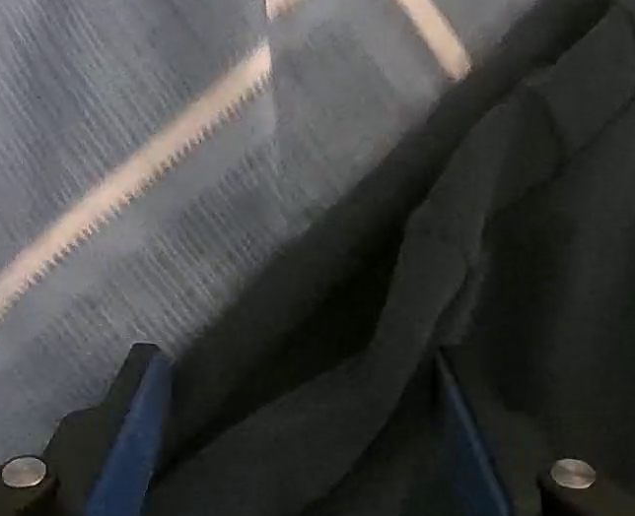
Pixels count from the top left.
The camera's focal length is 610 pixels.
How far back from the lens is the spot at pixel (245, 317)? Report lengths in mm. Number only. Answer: 127
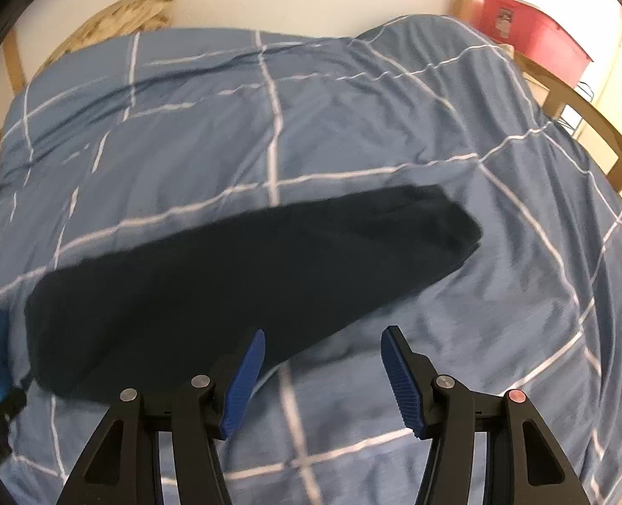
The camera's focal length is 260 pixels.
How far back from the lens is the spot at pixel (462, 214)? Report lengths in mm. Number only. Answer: 243
